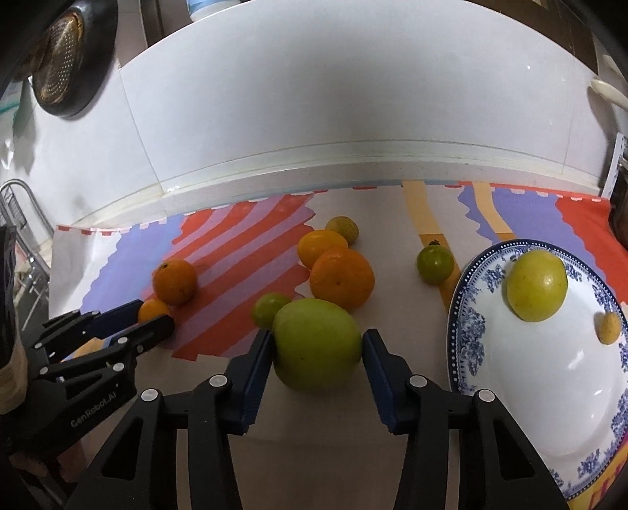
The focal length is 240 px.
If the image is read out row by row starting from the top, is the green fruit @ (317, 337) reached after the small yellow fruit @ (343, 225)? yes
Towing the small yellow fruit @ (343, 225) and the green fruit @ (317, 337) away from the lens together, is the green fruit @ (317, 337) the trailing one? yes
